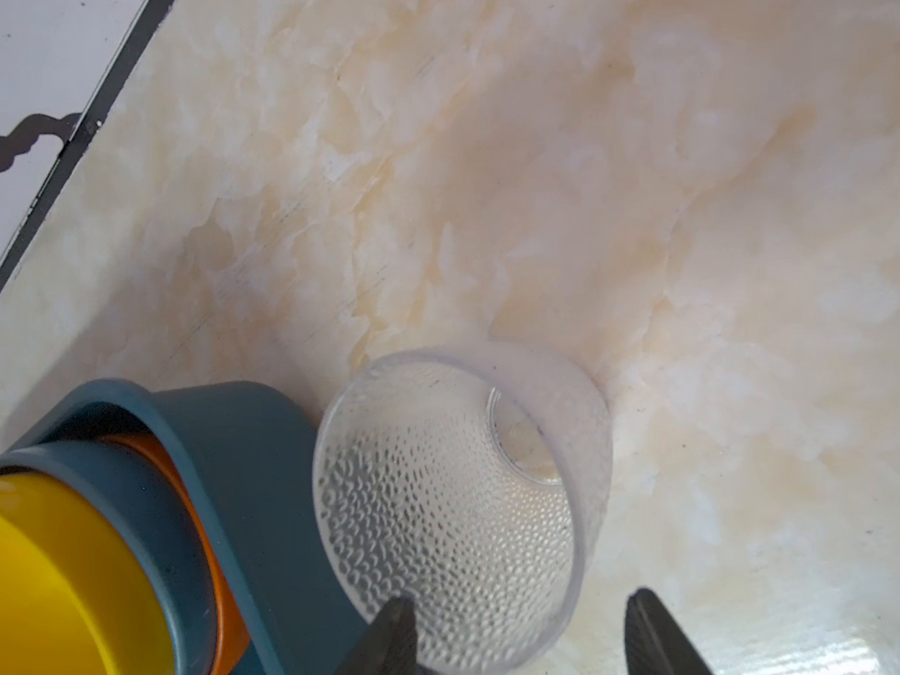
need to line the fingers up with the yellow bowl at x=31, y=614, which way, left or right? Left.
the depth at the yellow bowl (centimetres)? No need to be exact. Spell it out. Twenty centimetres.
